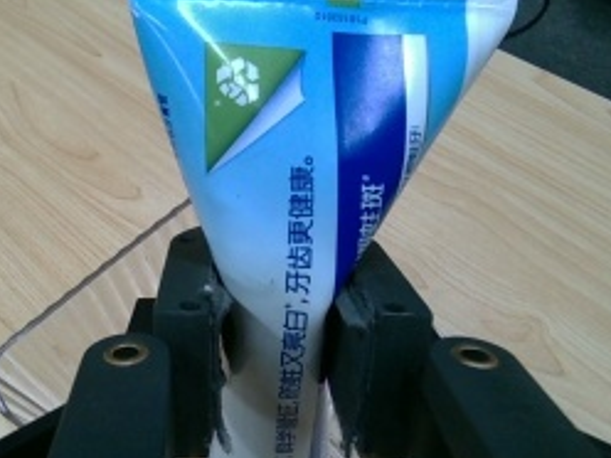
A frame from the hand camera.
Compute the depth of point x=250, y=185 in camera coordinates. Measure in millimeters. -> 76 millimeters
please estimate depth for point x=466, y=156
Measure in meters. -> 0.314 meters
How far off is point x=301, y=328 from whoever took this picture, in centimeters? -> 8.5 centimeters
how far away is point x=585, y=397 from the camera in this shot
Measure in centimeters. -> 23.9 centimeters
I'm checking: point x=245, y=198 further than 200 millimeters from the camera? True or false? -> false
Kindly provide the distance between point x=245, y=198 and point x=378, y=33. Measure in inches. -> 1.1 inches
